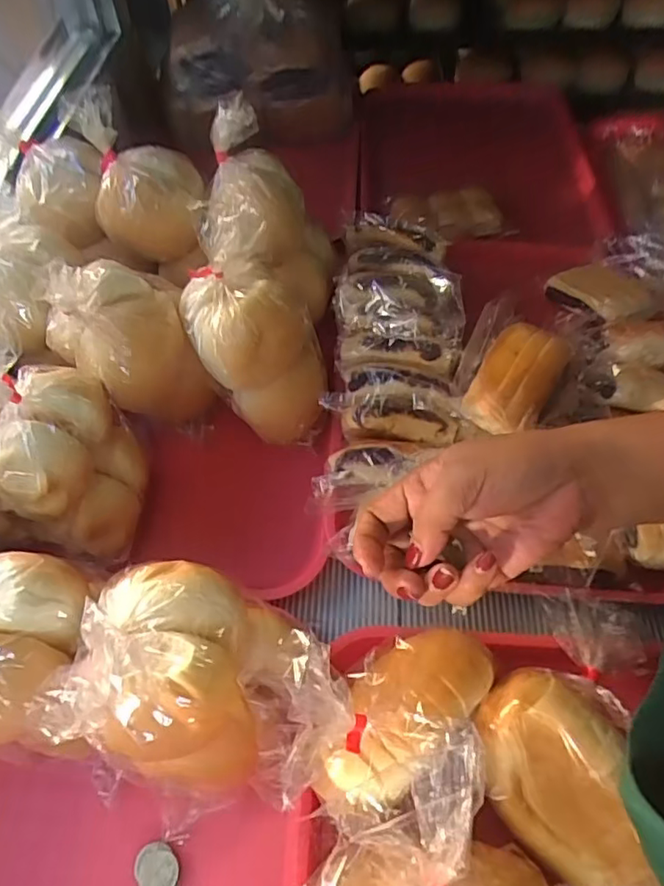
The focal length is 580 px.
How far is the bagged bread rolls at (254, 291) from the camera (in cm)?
50.7
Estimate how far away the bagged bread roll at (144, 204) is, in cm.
54.1
